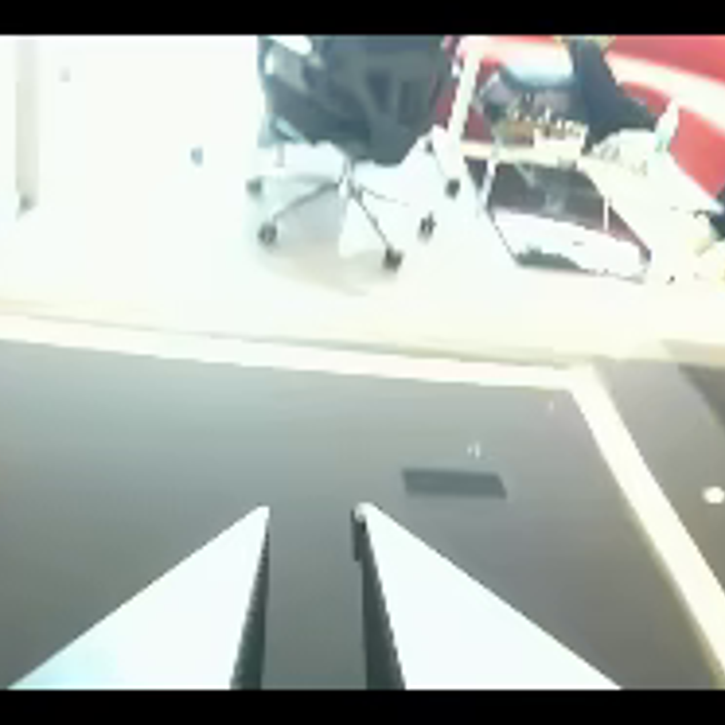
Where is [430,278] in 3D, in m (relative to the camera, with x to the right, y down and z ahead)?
(0.207, -0.256, 2.881)

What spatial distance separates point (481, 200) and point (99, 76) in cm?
146.4

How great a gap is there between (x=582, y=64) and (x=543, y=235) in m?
0.620

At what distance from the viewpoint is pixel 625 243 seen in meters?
3.445

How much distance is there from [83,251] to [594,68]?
1.917 metres

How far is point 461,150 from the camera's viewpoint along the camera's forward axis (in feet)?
12.783

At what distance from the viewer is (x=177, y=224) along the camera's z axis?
2.829 m

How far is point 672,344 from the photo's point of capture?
1215 millimetres

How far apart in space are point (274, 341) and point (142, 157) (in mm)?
2387

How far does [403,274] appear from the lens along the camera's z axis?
286.4cm

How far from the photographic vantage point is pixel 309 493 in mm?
830

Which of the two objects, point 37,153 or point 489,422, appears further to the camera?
point 37,153

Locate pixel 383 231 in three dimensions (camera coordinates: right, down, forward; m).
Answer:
(0.068, -0.416, 3.002)

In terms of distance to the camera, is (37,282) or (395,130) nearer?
(37,282)

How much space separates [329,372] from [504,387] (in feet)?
0.641

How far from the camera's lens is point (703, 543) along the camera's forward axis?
0.859 metres

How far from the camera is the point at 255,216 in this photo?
297.3cm

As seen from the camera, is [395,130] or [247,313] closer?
[247,313]

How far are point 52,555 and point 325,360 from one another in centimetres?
41.5

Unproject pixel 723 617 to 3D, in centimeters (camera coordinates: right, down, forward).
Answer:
(29.2, 20.8, 77.5)

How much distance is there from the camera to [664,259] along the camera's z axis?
3317 mm
